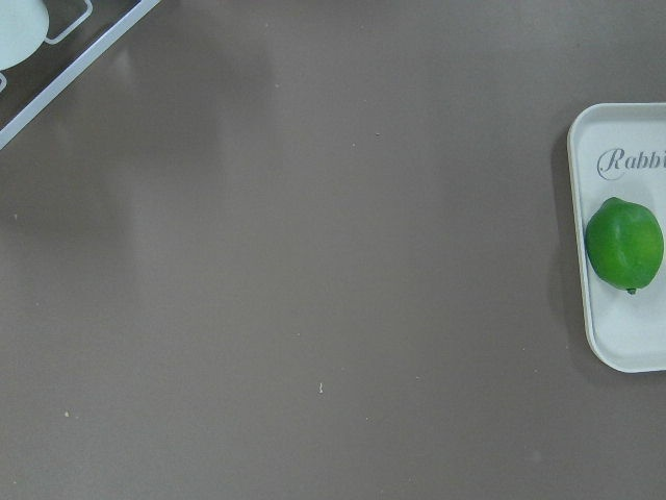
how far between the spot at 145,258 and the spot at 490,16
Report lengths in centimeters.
34.9 centimeters
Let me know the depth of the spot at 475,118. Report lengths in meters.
0.404 meters
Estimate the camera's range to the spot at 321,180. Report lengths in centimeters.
38.7 centimeters
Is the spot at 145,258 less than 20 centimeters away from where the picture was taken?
No
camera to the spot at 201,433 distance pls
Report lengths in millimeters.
360 millimeters
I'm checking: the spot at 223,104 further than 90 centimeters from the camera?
No
